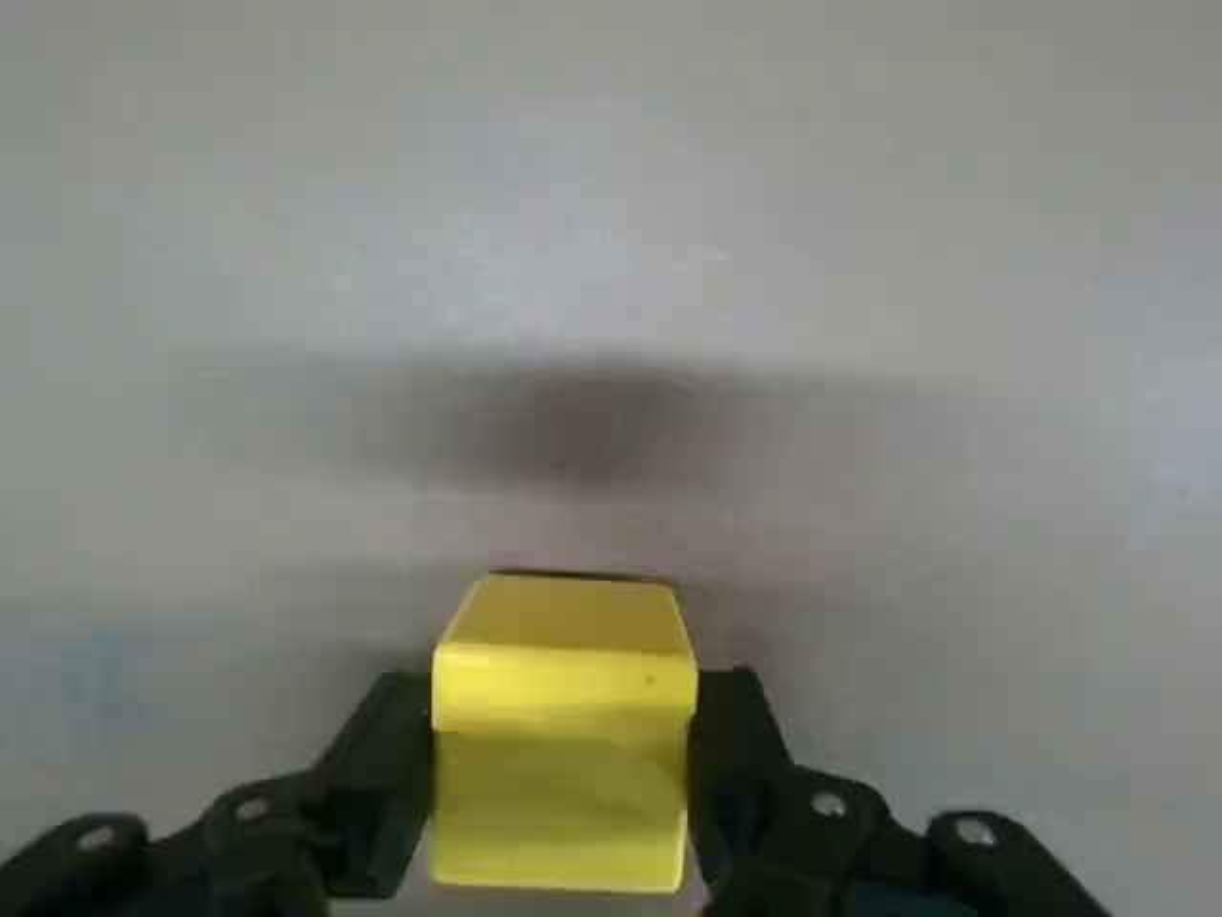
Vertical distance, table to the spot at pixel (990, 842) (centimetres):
10.5
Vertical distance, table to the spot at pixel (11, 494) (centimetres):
0.0
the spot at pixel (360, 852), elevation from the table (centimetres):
9.1
